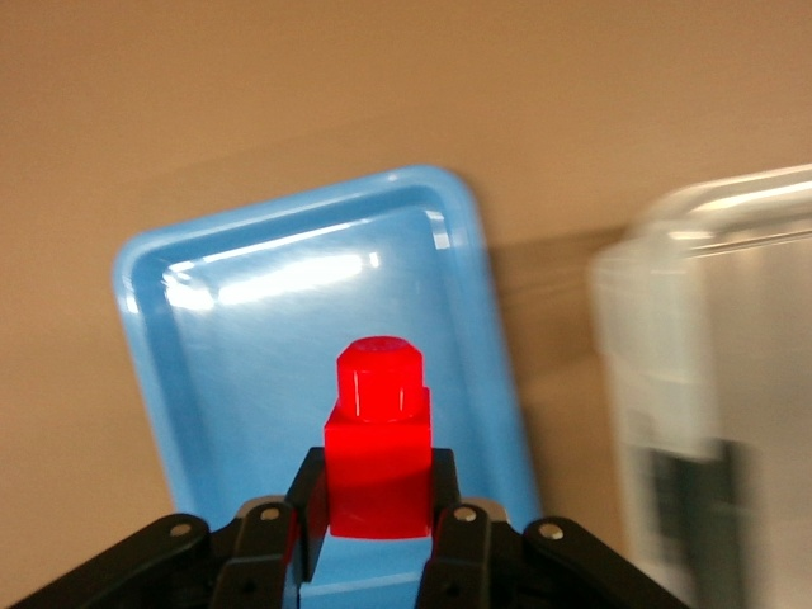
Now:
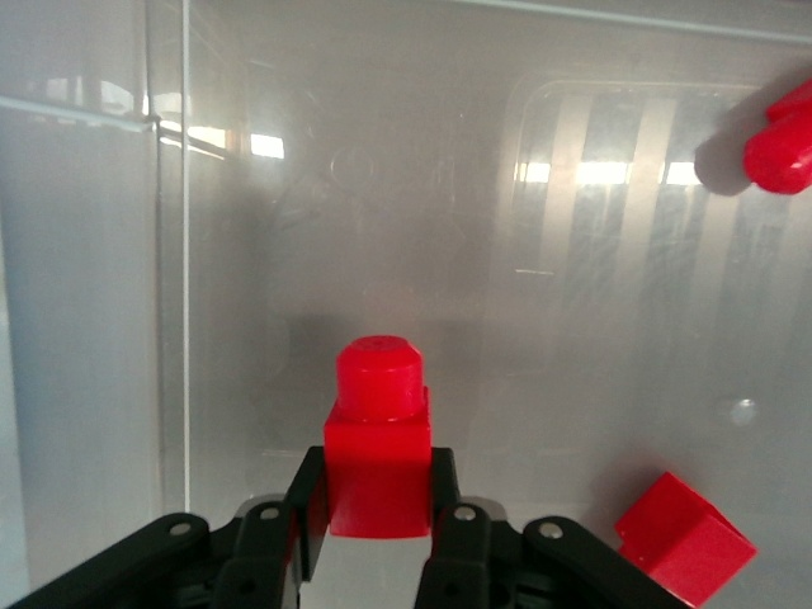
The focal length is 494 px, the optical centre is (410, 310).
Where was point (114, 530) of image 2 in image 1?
hidden
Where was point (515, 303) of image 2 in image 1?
out of view
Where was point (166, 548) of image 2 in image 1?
on the gripper
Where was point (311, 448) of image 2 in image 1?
on the gripper
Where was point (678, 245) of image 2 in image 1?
out of view
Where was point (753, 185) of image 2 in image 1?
out of view
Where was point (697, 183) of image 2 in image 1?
out of view
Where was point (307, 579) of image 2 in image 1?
on the gripper
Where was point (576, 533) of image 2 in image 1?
on the gripper
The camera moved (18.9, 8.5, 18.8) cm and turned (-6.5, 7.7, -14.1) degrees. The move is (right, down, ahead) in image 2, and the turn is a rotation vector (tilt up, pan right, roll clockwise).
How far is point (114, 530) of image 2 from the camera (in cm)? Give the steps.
Match in image 1: hidden, so can't triangulate
Depth: about 22.9 cm
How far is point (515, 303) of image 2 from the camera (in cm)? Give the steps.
Match in image 1: out of view, so can't triangulate
Depth: about 20.8 cm
